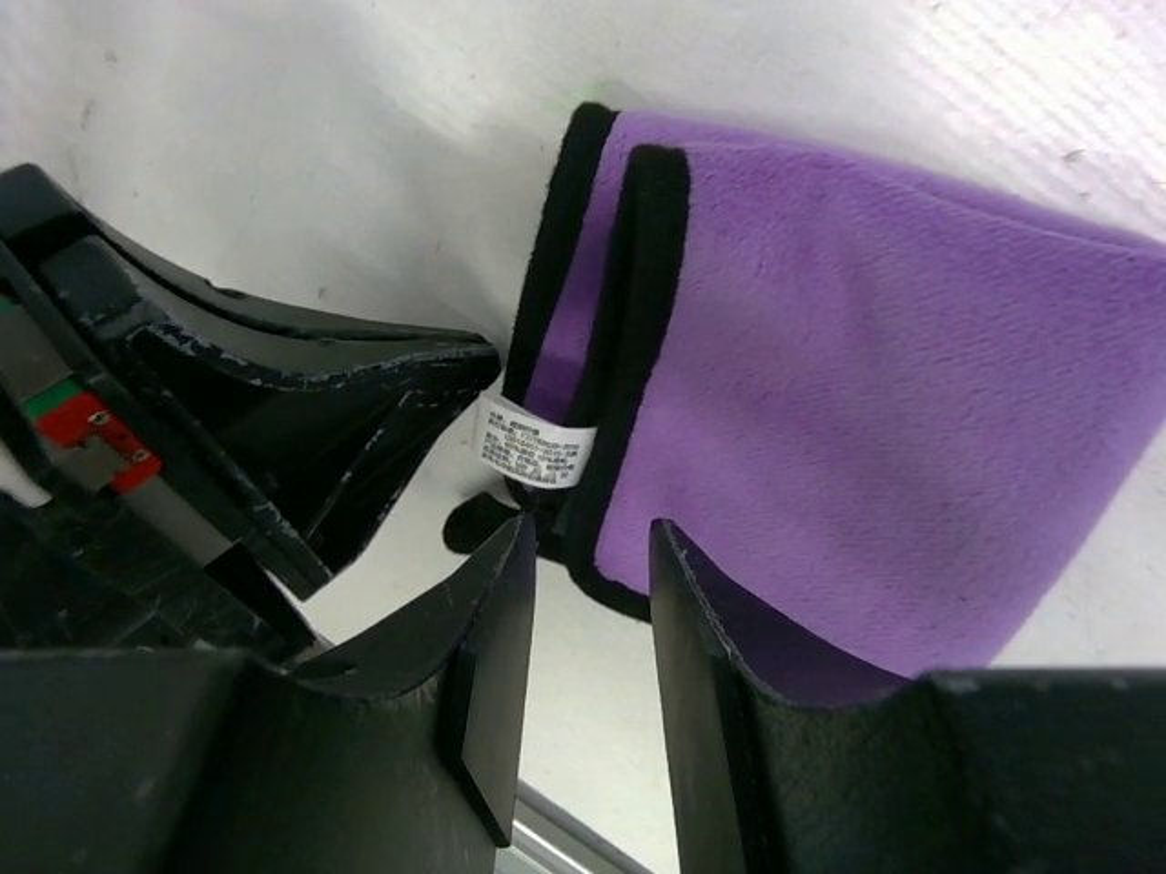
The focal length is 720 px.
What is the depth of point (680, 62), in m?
0.170
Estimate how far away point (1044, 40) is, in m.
0.149
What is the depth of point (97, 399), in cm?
10.5
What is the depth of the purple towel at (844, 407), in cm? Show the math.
Actual size ≈ 15.1 cm
Endpoints: (516, 330), (1125, 473)
Size in pixels = √((1125 − 516)² + (473 − 330)²) = 626 px
Depth = focal length × actual size ÷ size in pixels = 720 × 15.1 ÷ 626 = 17.4 cm
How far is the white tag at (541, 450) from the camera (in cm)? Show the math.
Actual size ≈ 3.2 cm
Endpoints: (476, 429), (583, 464)
Size in pixels = √((583 − 476)² + (464 − 429)²) = 113 px
Depth = focal length × actual size ÷ size in pixels = 720 × 3.2 ÷ 113 = 20.4 cm
